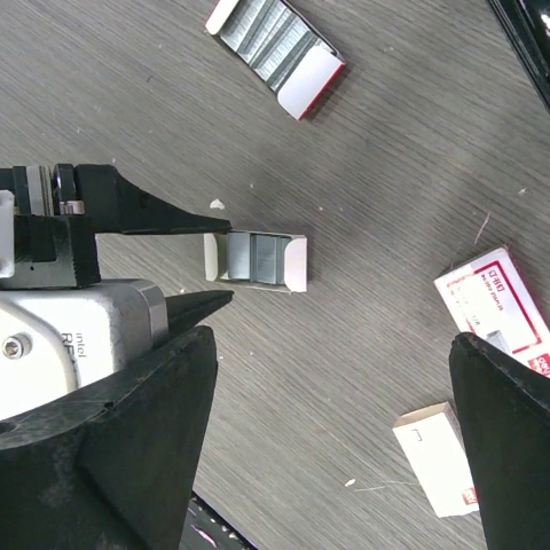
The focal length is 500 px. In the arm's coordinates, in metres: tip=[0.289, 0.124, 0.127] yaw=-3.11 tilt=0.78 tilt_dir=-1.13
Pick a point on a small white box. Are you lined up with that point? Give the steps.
Small white box: pixel (426, 429)
Where the gripper would land if it went straight down: (417, 280)
Error right in the image ~ 0.009 m
Error up in the image ~ -0.074 m
Image right, in the arm's axes = (cos(yaw), sin(yaw)) = (cos(-3.11), sin(-3.11)) = (-1.000, -0.032)
Image up, in the arm's axes = (-sin(yaw), cos(yaw)) = (0.032, -1.000)
Move = error right * image right + error up * image up = 0.009 * (-1.000, -0.032) + (-0.074) * (0.032, -1.000) = (-0.011, 0.074) m
Target = tip + move = (0.289, 0.124) + (-0.011, 0.074) = (0.278, 0.198) m
Distance to move = sqrt((-0.011)**2 + 0.074**2) = 0.075 m
Lined up (within 0.02 m)? 0.075 >= 0.02, so no
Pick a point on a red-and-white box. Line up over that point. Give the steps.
Red-and-white box: pixel (484, 291)
Where the gripper would land if it went straight down: (417, 280)
Error right in the image ~ 0.035 m
Error up in the image ~ 0.000 m
Image right, in the arm's axes = (cos(yaw), sin(yaw)) = (cos(-3.11), sin(-3.11)) = (-1.000, -0.032)
Image up, in the arm's axes = (-sin(yaw), cos(yaw)) = (0.032, -1.000)
Move = error right * image right + error up * image up = 0.035 * (-1.000, -0.032) + 0.000 * (0.032, -1.000) = (-0.035, -0.001) m
Target = tip + move = (0.289, 0.124) + (-0.035, -0.001) = (0.254, 0.123) m
Distance to move = sqrt((-0.035)**2 + (-0.001)**2) = 0.035 m
Lined up before moving (within 0.02 m)? 0.035 >= 0.02, so no
